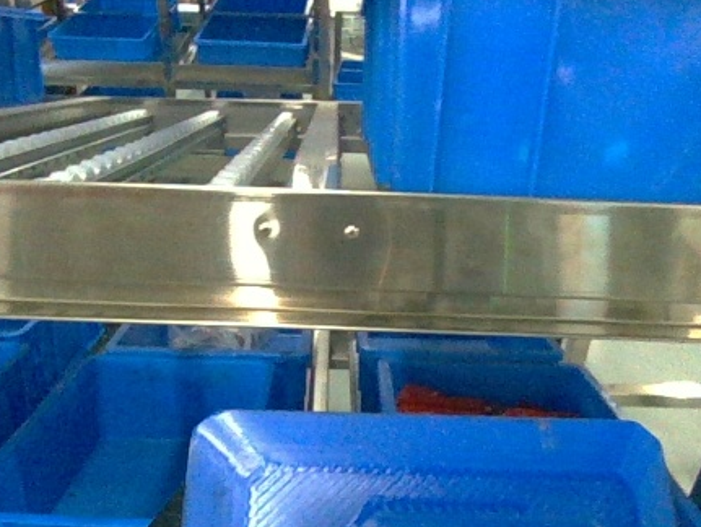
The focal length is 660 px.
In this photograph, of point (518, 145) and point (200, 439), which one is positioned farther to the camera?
point (518, 145)

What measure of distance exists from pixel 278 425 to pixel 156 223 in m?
0.393

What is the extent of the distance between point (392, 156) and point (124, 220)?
18.2 centimetres

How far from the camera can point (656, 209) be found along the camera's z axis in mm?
434

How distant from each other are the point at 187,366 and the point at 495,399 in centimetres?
51.8

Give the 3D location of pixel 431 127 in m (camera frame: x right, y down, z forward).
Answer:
(0.051, -0.085, 0.430)

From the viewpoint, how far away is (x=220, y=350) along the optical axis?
107.6 cm

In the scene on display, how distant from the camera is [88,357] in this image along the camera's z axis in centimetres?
103.4

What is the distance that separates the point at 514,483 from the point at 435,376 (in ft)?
3.535

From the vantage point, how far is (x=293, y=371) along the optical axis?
106.5 cm

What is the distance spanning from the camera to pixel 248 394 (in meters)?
1.070

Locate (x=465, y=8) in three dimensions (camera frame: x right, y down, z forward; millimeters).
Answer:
(68, -151, 409)

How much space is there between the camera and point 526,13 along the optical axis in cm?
41.0

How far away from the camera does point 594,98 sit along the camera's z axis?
1.400 feet

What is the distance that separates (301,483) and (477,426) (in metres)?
0.019

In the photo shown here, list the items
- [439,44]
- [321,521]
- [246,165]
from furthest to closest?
[246,165], [439,44], [321,521]

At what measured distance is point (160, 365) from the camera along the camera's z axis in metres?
1.058

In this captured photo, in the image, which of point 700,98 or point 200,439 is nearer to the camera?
point 200,439

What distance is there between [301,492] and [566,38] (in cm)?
40.9

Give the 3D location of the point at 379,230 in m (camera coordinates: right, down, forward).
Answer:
(0.019, -0.021, 0.438)

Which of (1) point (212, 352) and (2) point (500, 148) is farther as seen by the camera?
(1) point (212, 352)

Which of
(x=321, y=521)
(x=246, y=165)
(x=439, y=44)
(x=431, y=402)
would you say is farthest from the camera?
(x=431, y=402)

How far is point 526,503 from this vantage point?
0.062 meters
